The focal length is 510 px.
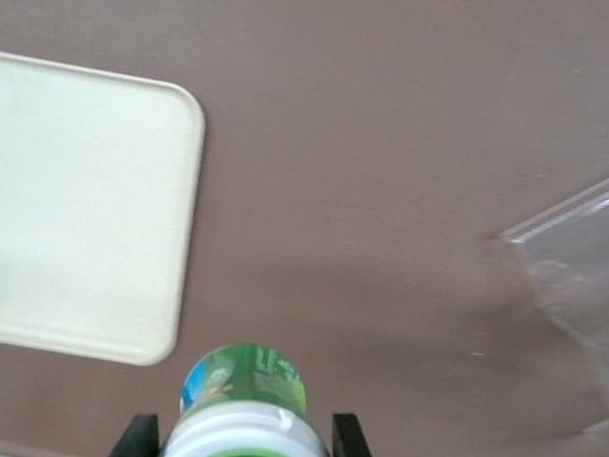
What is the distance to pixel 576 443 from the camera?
541 millimetres

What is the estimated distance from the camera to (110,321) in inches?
19.21

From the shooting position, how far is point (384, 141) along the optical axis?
0.47 m

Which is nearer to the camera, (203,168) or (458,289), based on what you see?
(203,168)

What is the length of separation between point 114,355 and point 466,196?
1.232 feet

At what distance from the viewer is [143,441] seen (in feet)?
0.41

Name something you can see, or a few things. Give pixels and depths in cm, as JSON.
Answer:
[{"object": "green gum", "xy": [241, 453], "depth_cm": 12.9}]

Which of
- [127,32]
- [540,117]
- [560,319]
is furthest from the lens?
[560,319]

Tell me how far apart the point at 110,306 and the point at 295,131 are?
245 millimetres

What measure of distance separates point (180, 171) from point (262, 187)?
77mm

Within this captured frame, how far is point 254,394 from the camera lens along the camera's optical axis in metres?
0.15

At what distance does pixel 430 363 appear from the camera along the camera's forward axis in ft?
1.70

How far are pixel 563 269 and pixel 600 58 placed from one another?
0.637 feet

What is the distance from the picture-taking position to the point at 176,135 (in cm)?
46.1

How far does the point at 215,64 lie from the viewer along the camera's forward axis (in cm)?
45.5

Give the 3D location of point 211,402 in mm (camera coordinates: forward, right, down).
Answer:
(149, -28, 52)

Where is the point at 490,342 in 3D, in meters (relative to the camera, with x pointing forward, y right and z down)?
(0.516, 0.187, 0.115)
